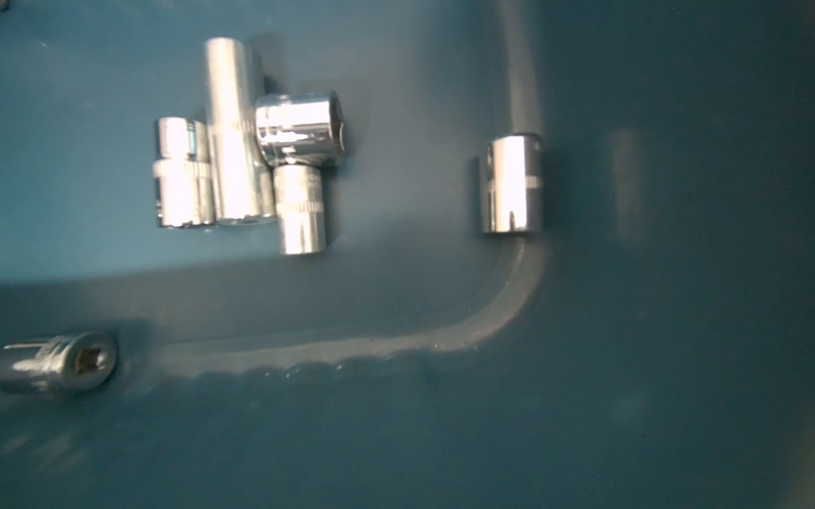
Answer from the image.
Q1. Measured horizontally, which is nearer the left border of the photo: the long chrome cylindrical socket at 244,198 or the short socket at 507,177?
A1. the long chrome cylindrical socket

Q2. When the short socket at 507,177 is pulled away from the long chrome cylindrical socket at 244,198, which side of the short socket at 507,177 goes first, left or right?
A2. right

